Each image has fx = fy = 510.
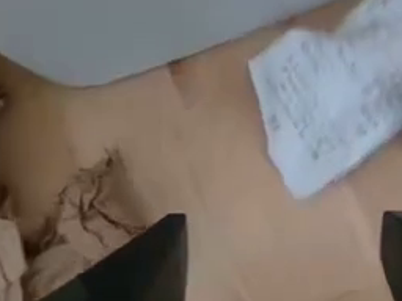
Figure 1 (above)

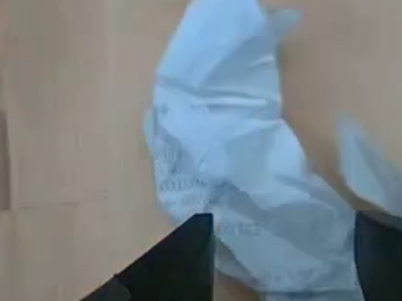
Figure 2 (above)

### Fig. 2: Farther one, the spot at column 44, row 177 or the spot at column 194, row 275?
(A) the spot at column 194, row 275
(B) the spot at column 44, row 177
(B) the spot at column 44, row 177

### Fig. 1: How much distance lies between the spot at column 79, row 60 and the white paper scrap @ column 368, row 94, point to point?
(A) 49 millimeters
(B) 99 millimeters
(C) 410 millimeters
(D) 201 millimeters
(B) 99 millimeters

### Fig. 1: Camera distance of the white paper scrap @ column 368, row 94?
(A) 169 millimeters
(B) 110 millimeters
(A) 169 millimeters

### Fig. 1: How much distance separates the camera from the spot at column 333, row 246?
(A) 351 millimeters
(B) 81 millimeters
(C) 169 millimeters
(C) 169 millimeters

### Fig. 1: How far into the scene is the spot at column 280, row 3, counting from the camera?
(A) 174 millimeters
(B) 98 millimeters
(A) 174 millimeters

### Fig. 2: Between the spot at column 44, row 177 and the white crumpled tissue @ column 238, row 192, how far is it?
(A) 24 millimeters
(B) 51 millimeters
(B) 51 millimeters

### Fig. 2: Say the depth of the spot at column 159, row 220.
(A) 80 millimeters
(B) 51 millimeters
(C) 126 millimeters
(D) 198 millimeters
(C) 126 millimeters

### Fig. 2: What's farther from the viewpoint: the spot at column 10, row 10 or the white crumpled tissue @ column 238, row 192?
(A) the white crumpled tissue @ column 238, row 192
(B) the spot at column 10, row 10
(B) the spot at column 10, row 10

